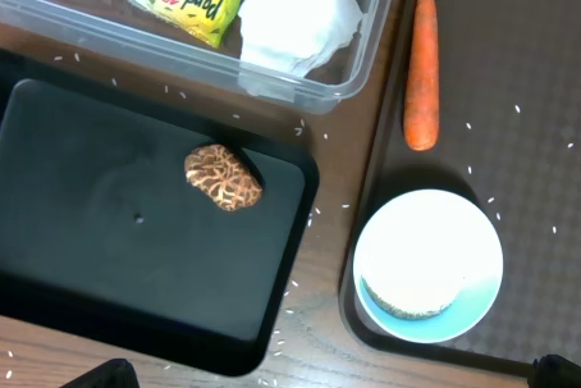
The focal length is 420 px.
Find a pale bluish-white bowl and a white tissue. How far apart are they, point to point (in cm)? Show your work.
Pale bluish-white bowl: at (457, 215), depth ≈ 33.7 cm
White tissue: at (296, 31), depth ≈ 32.9 cm
Gap across the image ≈ 19.6 cm
Depth gap = 33.7 - 32.9 = 0.8 cm
Straight-line distance = √(gap across the image² + depth gap²) = √(19.6² + 0.8²) = 19.6 cm
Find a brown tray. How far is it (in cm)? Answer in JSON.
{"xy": [577, 62], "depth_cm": 37.8}
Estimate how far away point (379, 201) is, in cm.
36.5
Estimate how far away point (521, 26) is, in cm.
37.2
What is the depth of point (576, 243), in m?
0.38
